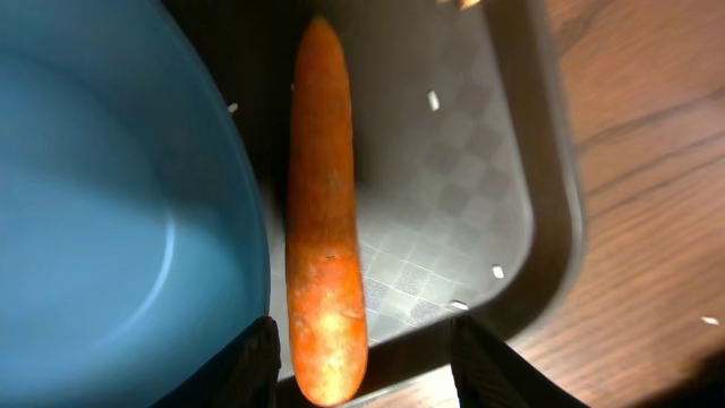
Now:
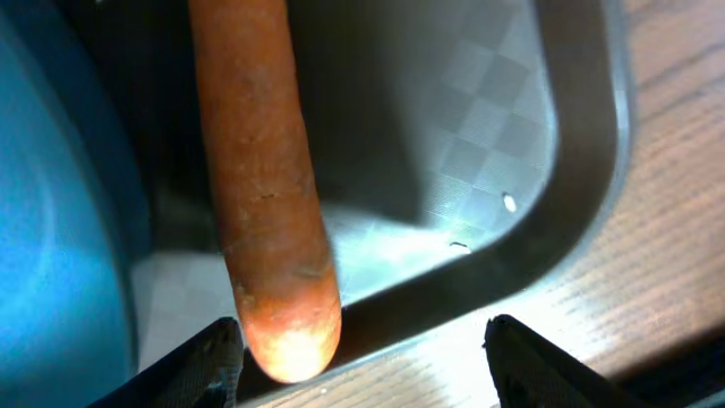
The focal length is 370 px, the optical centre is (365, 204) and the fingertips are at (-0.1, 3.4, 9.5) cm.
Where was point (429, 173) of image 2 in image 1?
[438, 246]
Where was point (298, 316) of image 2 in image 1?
[340, 348]
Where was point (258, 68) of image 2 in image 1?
[334, 172]
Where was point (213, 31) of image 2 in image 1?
[308, 147]
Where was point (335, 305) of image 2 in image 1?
[365, 343]
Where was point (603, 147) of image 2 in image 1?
[564, 235]
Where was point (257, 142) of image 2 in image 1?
[328, 219]
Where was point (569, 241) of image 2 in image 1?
[542, 304]
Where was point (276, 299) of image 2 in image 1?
[327, 333]
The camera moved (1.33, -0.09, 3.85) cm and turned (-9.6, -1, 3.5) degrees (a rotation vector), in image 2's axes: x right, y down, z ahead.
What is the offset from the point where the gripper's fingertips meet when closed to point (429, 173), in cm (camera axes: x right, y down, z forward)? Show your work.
In image 1: (438, 246)
Lens distortion: small
With the camera's turn undone = (438, 246) rotated by (9.6, 1, -3.5) degrees = (445, 179)
Shift in x = 445 − 429 = 16 px
Pixels from centre = 445 − 365 = 80 px
Depth = (focal length × move right − pixels from centre × move ahead) / shift = (370 × 1.33 − 80 × 3.85) / 16 = (492.1 − 308) / 16 = 184.1 / 16 = 11.5 cm
Right of the camera = (x − centre x) × depth / focal length = (429 − 365) × 11.5 / 370 = 2.0 cm
Down from the camera = (y − centre y) × depth / focal length = (173 − 204) × 11.5 / 370 = -1.0 cm
Offset = (right, down, depth) − fingertips = (2.0, -1.0, 11.5) − (-0.1, 3.4, 9.5) = (2.1, -4.4, 2.0) cm
Is that point where the fingertips would close? no
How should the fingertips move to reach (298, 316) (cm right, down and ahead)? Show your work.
In image 1: (340, 348)
Lens distortion: small
With the camera's turn undone = (340, 348) rotated by (9.6, 1, -3.5) degrees = (354, 281)
Shift in x = 354 − 298 = 56 px
Pixels from centre = 354 − 365 = -11 px
Depth = (focal length × move right − pixels from centre × move ahead) / shift = (370 × 1.33 − (-11) × 3.85) / 56 = (492.1 − (-42.35)) / 56 = 534.45 / 56 = 9.5 cm
Right of the camera = (x − centre x) × depth / focal length = (298 − 365) × 9.5 / 370 = -1.7 cm
Down from the camera = (y − centre y) × depth / focal length = (316 − 204) × 9.5 / 370 = 2.9 cm
Offset = (right, down, depth) − fingertips = (-1.7, 2.9, 9.5) − (-0.1, 3.4, 9.5) = (-1.6, -0.5, 0.0) cm
Is that point where the fingertips would close? yes
